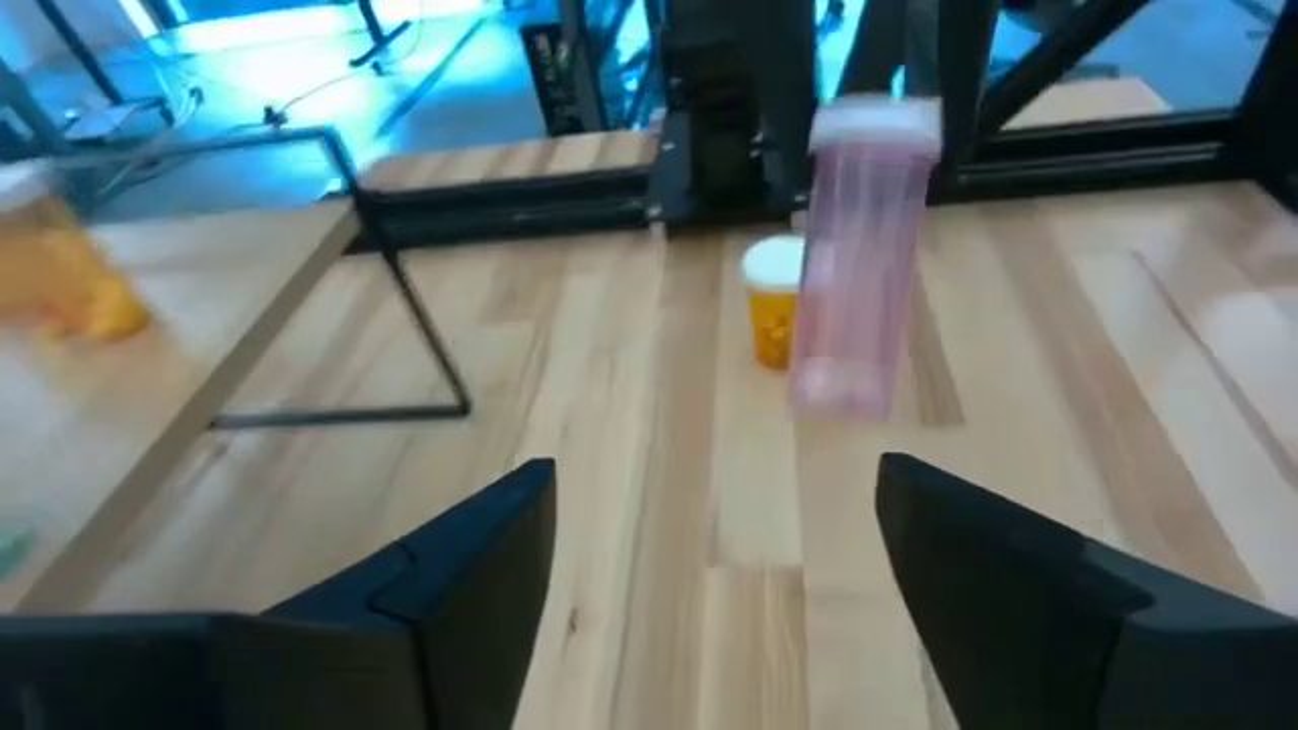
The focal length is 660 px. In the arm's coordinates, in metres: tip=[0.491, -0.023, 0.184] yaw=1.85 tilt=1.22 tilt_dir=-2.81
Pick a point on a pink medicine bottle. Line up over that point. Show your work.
Pink medicine bottle: at (854, 264)
Going straight down, the gripper lands: below the picture
Offset right in the picture ≈ 0.031 m
Offset up in the picture ≈ 0.044 m
Picture right, in the arm's axes = (cos(yaw), sin(yaw)) = (cos(1.85), sin(1.85)) = (-0.276, 0.961)
Picture up, in the arm's axes = (-sin(yaw), cos(yaw)) = (-0.961, -0.276)
Move = offset right × picture right + offset up × picture up = 0.031 × (-0.276, 0.961) + 0.044 × (-0.961, -0.276) = (-0.051, 0.018) m
Target = tip + move = (0.491, -0.023) + (-0.051, 0.018) = (0.440, -0.005) m
Length of the move = √((-0.051)² + 0.018²) = 0.054 m
Lined up to begin with (within 0.02 m)? 0.054 ≥ 0.02, so no
